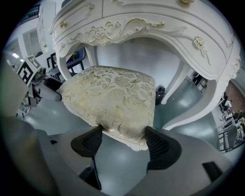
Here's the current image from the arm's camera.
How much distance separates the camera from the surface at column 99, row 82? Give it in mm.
126 millimeters

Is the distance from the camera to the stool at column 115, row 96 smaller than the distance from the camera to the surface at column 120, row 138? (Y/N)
N

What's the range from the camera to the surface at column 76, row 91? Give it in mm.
116 millimeters

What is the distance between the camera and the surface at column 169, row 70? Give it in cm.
41.8 centimeters

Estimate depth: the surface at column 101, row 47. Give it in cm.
48.3 centimeters

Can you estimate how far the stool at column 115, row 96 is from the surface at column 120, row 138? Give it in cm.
7.2 centimeters

